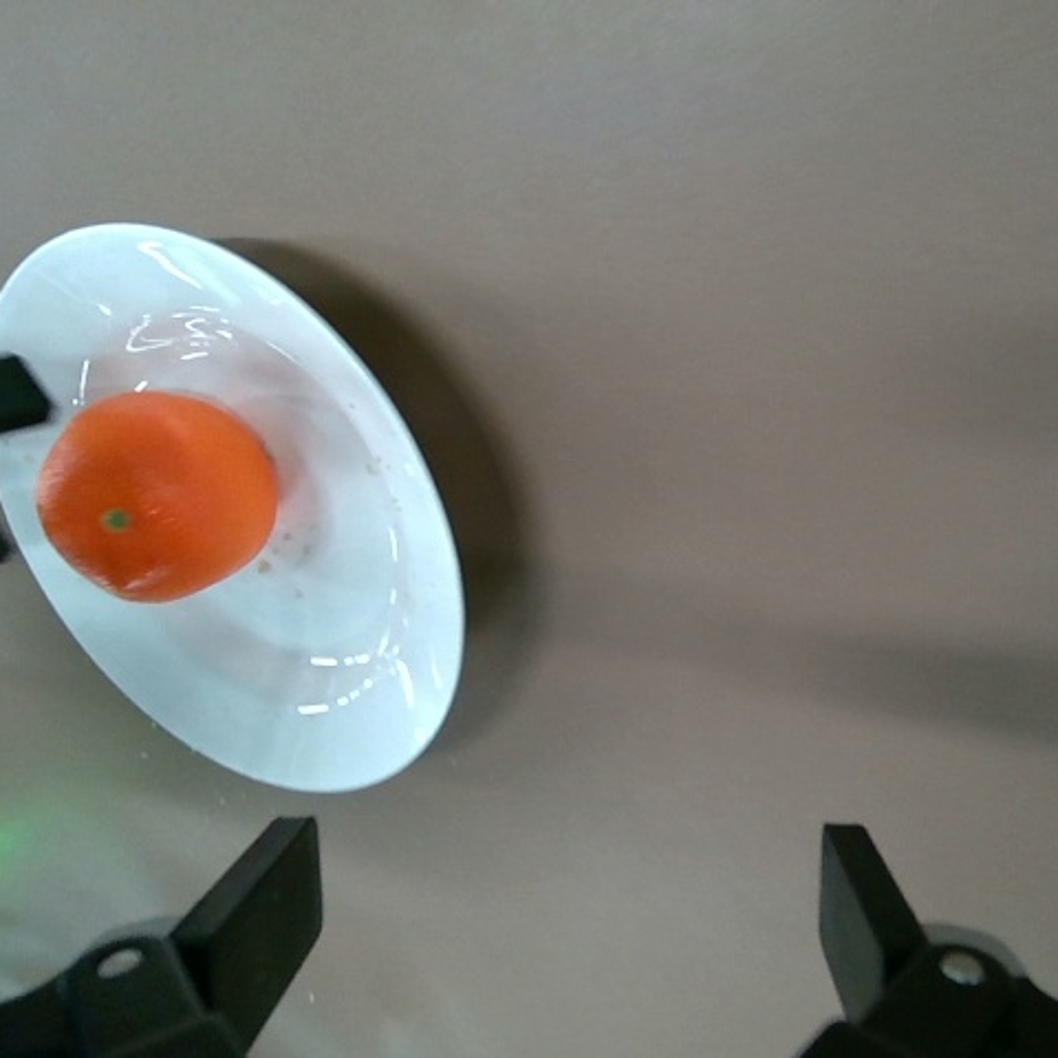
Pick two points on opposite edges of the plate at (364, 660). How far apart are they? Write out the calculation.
Real size ~ 21.8 cm
Edge pixels: (38, 251), (408, 761)
Apparent size = sqrt((408 - 38)**2 + (761 - 251)**2) = 630 px
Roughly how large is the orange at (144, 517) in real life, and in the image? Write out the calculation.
Real size ~ 7.3 cm
Edge pixels: (99, 586), (219, 406)
Apparent size = sqrt((219 - 99)**2 + (586 - 406)**2) = 216 px
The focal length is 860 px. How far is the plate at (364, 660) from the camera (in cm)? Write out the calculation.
Depth = focal length * real size / apparent size = 860 * 21.8 / 630 = 29.8 cm
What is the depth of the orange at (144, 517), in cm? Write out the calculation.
Depth = focal length * real size / apparent size = 860 * 7.3 / 216 = 29.1 cm
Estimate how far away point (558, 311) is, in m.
0.26
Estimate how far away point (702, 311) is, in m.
0.24
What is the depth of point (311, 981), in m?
0.47
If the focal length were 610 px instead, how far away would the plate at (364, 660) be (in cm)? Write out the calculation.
Depth = focal length * real size / apparent size = 610 * 21.8 / 630 = 21.1 cm
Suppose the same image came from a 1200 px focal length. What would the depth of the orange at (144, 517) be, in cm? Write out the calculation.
Depth = focal length * real size / apparent size = 1200 * 7.3 / 216 = 40.6 cm
